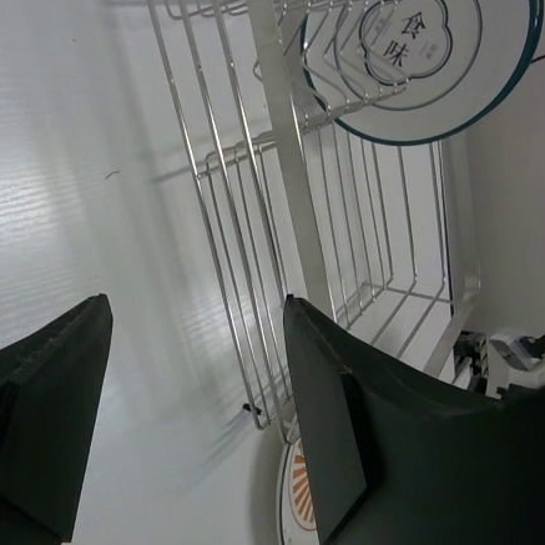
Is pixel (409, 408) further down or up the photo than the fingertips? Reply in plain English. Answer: Pixel (409, 408) is further down in the photo.
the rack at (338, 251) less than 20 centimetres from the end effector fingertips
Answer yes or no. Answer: No
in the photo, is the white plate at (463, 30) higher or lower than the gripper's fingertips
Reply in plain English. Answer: In the photo, the white plate at (463, 30) appears higher than the gripper's fingertips.
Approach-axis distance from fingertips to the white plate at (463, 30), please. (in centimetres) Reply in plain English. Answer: The white plate at (463, 30) is 30.7 centimetres ahead.
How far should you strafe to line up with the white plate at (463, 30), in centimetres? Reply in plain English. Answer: Looks like 21.1 centimetres to the right.
